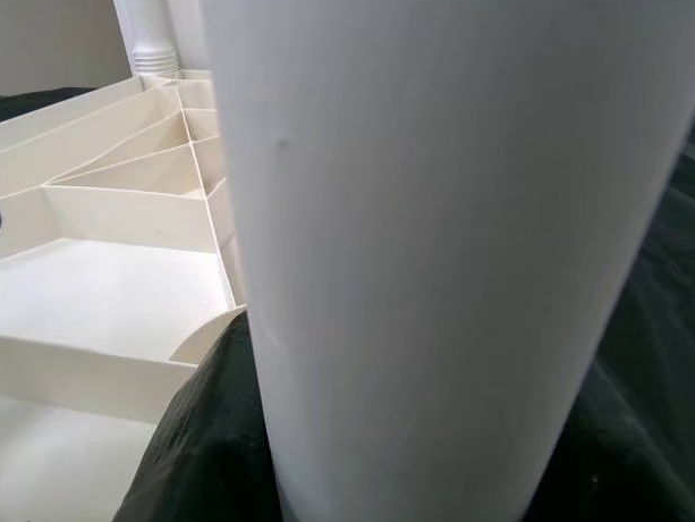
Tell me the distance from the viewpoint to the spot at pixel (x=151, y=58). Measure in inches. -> Depth: 19.8 inches.
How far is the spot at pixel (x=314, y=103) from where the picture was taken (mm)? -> Close to 49 millimeters.
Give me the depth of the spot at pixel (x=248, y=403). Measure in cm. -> It's 6.0 centimeters away.
